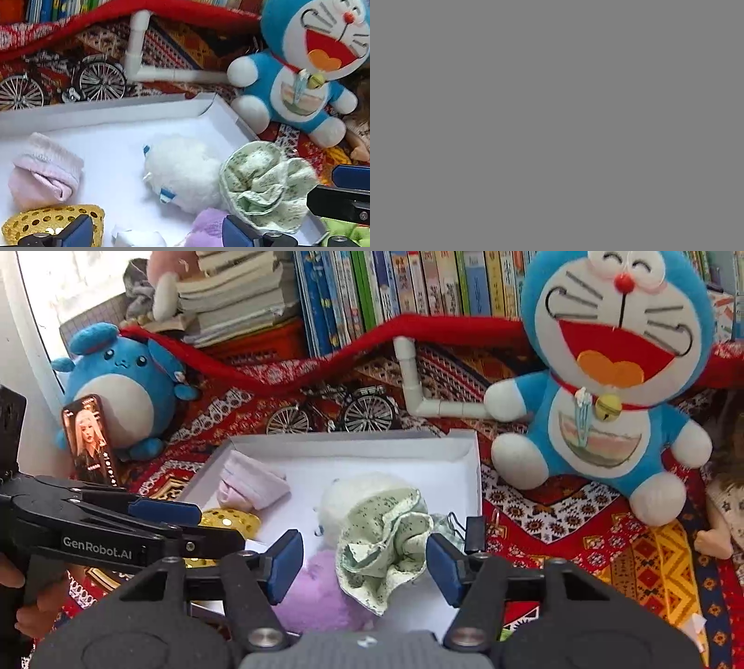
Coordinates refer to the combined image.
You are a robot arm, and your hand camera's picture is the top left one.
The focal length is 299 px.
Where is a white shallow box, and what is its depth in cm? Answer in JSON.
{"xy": [90, 114], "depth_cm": 31.5}
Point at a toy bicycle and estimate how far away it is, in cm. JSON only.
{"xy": [60, 84], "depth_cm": 35.6}
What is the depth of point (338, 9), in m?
0.28
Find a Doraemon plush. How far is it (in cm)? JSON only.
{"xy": [305, 56], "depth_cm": 33.0}
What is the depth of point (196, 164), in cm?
26.2
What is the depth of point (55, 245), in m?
0.10
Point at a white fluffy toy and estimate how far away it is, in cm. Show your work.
Location: (182, 172)
Edge pixels: (143, 173), (219, 175)
Size in pixels = √((219 - 143)² + (175 - 173)²) = 76 px
Actual size ≈ 6.9 cm
Distance = focal length × actual size / size in pixels = 299 × 6.9 / 76 = 27.1 cm
